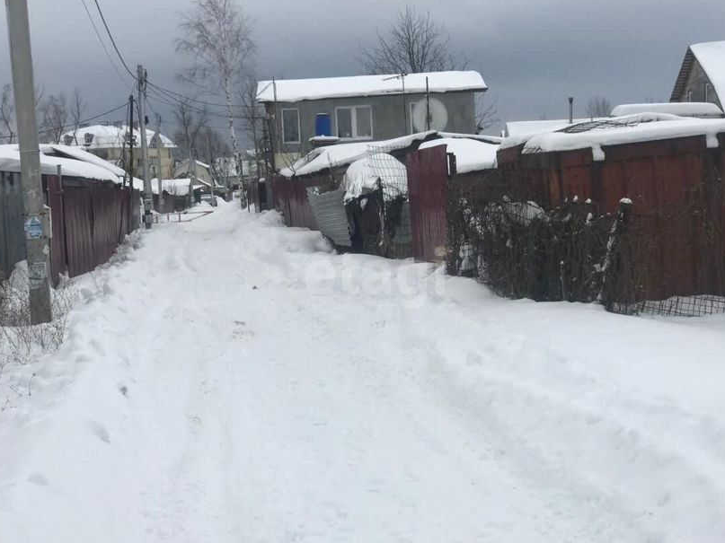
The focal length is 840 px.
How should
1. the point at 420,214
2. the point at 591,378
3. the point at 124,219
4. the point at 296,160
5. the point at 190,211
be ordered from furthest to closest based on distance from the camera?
the point at 190,211 > the point at 296,160 > the point at 124,219 > the point at 420,214 > the point at 591,378

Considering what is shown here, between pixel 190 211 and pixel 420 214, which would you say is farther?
pixel 190 211

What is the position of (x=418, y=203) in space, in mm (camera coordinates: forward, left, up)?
(14651, -973, 1192)

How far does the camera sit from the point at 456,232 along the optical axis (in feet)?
37.9

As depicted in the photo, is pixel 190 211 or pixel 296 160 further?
pixel 190 211

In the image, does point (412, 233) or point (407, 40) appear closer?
point (412, 233)

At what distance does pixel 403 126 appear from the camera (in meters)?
40.9

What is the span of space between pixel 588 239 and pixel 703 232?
1468mm

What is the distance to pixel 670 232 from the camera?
9.61 m

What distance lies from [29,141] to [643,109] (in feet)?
49.8

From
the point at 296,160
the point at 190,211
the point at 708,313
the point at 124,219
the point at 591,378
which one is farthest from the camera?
the point at 190,211

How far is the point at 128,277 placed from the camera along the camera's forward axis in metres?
14.8

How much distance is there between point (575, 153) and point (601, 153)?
1.00ft

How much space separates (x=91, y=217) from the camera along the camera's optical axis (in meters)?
18.2

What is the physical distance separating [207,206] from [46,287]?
68.4 meters

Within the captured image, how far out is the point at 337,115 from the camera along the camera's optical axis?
135 feet

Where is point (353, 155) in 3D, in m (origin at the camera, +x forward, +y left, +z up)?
(24.27, 0.26, 3.34)

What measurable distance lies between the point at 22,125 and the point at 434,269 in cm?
616

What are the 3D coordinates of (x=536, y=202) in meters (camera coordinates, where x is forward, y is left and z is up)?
(10.01, -2.08, 0.83)

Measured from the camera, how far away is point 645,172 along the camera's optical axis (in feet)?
32.5

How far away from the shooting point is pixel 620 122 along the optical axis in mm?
11644

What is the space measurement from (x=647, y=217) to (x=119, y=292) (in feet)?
24.7

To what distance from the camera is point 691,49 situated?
41562 mm
